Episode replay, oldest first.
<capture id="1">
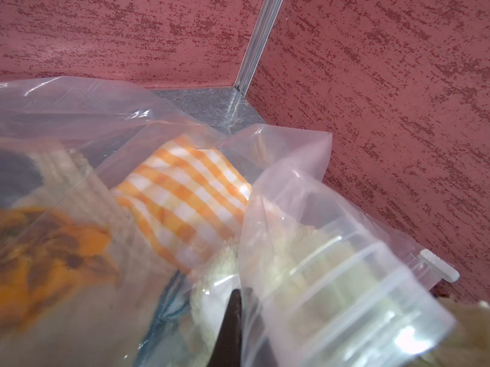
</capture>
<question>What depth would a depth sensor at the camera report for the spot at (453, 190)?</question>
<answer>Seen from the camera, the spot at (453, 190) lies at a depth of 0.40m.</answer>
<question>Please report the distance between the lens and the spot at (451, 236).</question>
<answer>The camera depth at the spot at (451, 236) is 0.42m.</answer>
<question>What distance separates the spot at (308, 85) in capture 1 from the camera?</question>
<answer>The camera is separated from the spot at (308, 85) in capture 1 by 0.54m.</answer>
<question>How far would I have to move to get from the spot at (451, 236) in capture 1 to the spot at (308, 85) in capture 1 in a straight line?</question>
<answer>A straight line from the spot at (451, 236) in capture 1 to the spot at (308, 85) in capture 1 would be 0.44m long.</answer>
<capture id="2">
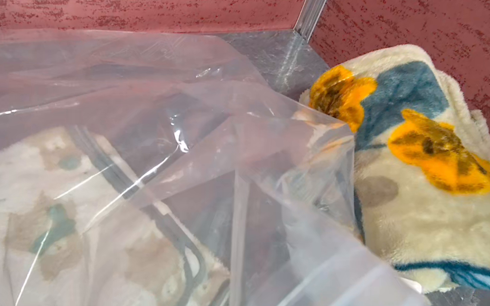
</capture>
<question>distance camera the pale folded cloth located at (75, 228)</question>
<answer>From the lens, the pale folded cloth located at (75, 228) is about 0.28m away.</answer>
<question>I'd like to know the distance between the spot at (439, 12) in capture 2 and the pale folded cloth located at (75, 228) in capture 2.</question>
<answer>The spot at (439, 12) in capture 2 and the pale folded cloth located at (75, 228) in capture 2 are 0.65m apart.</answer>
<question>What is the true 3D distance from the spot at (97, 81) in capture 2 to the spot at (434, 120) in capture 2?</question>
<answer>In the real scene, the spot at (97, 81) in capture 2 and the spot at (434, 120) in capture 2 are separated by 0.44m, point to point.</answer>
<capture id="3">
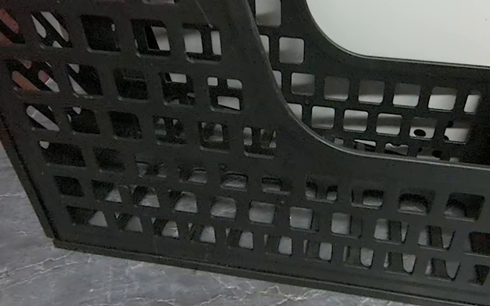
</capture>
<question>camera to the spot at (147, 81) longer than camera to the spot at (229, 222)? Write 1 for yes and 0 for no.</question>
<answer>0</answer>
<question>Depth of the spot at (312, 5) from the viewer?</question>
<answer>The spot at (312, 5) has a depth from the camera of 0.23m.</answer>
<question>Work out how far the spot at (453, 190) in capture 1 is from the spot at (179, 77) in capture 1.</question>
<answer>The spot at (179, 77) in capture 1 lies at a distance from the spot at (453, 190) in capture 1 of about 0.64m.</answer>
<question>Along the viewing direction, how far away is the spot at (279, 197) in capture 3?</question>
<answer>The range from the camera to the spot at (279, 197) in capture 3 is 0.20m.</answer>
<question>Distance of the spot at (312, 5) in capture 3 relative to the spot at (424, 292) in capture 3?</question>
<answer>The actual distance between the spot at (424, 292) in capture 3 and the spot at (312, 5) in capture 3 is close to 0.16m.</answer>
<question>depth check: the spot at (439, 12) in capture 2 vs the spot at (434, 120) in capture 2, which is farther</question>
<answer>As for the spot at (439, 12) in capture 2 and the spot at (434, 120) in capture 2, the farther away is the spot at (439, 12) in capture 2.</answer>
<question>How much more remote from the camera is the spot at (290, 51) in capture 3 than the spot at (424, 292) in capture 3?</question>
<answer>The distance from the camera to the spot at (290, 51) in capture 3 minus the distance to the spot at (424, 292) in capture 3 comes out to 0.04m.</answer>
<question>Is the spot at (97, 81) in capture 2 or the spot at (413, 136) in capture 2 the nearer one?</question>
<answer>Between the spot at (413, 136) in capture 2 and the spot at (97, 81) in capture 2, the nearer to the camera turns out to be the spot at (413, 136) in capture 2.</answer>
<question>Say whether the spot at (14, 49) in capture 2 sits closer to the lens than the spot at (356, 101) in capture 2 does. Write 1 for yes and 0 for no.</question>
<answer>0</answer>
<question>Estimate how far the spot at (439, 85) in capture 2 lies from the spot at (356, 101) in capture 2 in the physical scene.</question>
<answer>The spot at (439, 85) in capture 2 lies at a distance from the spot at (356, 101) in capture 2 of about 0.10m.</answer>
